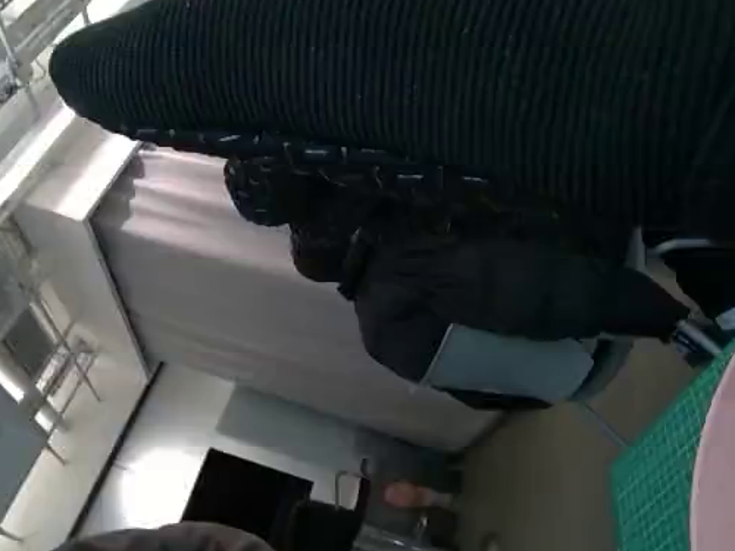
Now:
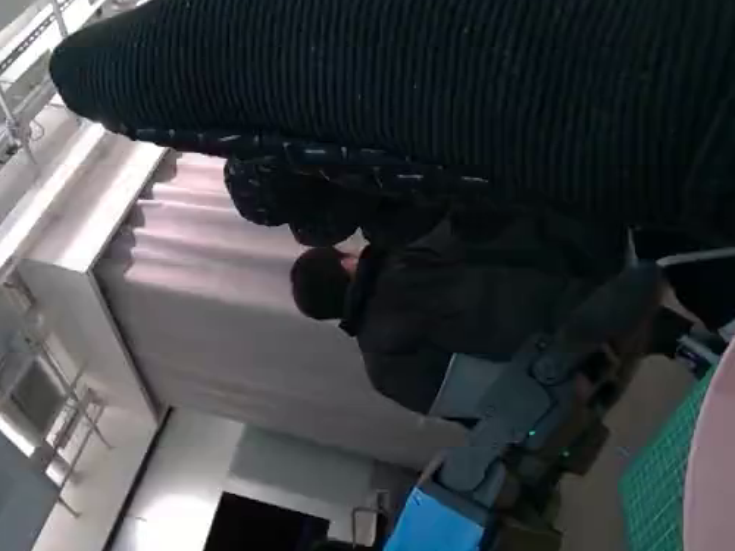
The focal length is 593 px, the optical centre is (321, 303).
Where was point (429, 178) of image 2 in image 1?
on the gripper
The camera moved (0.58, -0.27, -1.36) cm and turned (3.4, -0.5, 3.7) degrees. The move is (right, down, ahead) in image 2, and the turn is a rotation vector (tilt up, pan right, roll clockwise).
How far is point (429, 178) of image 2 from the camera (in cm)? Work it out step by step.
Match in image 1: it moves with the camera, so can't triangulate
Depth ≈ 6.8 cm
